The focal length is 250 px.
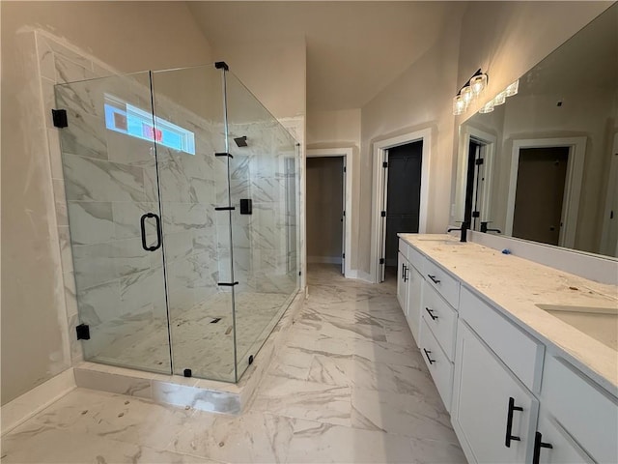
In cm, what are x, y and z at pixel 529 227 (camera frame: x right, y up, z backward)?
(126, 2, -141)

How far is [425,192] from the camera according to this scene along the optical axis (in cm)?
276

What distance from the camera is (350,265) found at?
12.8ft

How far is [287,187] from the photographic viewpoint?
9.37ft

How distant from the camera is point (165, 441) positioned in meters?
1.16

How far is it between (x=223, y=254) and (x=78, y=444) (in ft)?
5.54

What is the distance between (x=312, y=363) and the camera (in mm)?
1743

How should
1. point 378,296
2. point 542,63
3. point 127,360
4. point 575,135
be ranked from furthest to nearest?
point 378,296 > point 127,360 > point 542,63 > point 575,135

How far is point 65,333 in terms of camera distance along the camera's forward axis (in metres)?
1.48

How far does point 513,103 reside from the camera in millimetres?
1553

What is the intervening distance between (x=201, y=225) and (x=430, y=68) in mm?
2977

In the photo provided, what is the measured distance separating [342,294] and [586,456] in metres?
2.71

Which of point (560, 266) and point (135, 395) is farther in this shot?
point (135, 395)

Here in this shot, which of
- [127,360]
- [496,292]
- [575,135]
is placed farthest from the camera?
[127,360]

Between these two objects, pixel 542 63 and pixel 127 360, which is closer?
pixel 542 63

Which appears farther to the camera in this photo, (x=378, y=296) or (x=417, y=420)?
(x=378, y=296)

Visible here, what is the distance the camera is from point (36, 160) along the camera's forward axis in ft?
4.38

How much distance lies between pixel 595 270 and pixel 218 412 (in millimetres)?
1891

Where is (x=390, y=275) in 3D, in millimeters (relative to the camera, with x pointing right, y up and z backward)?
(1344, -708, -4062)

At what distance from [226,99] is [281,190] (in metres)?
1.18

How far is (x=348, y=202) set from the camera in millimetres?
3727

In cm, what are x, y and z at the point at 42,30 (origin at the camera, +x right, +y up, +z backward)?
(-144, 109, -133)

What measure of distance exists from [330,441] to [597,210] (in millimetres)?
1536
